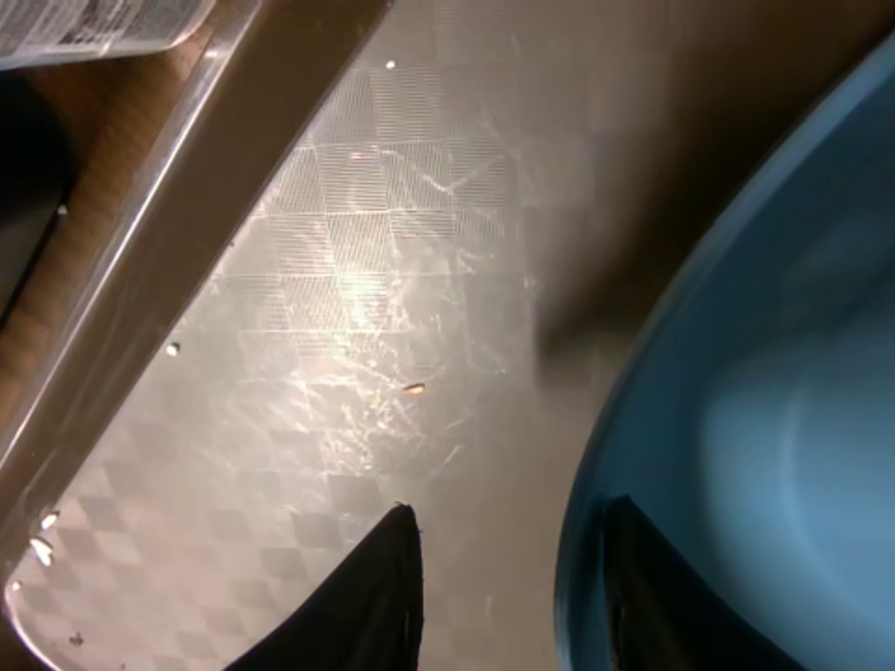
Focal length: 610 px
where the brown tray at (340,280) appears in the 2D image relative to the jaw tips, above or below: above
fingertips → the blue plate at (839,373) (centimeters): 6.9
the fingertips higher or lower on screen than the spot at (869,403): lower
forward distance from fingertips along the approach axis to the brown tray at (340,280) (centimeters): 4.5
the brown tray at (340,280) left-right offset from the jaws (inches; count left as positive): 1.3
